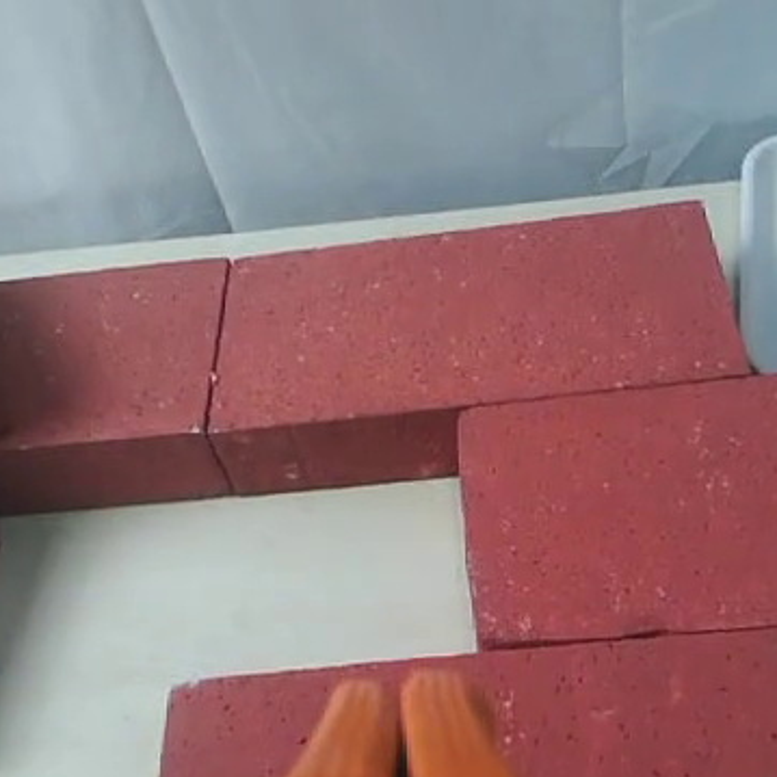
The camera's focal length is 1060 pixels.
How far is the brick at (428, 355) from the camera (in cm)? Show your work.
Physical size ≈ 23.1 cm
Endpoints: (219, 382), (733, 317)
Apparent size = √((733 - 219)² + (382 - 317)²) = 518 px
Depth = focal length · physical size / apparent size = 1060 · 23.1 / 518 = 47.3 cm
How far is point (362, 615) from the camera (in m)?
0.46
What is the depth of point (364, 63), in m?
0.58
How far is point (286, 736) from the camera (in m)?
0.38
